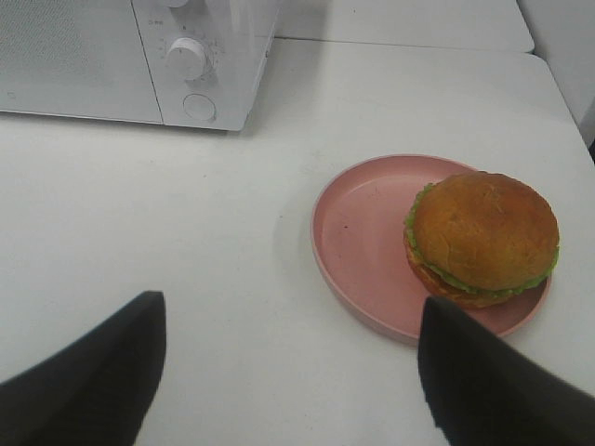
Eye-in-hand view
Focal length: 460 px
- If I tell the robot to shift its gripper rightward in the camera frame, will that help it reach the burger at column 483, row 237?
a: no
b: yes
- b
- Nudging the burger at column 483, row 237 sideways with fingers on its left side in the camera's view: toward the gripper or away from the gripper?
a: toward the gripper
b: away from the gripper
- b
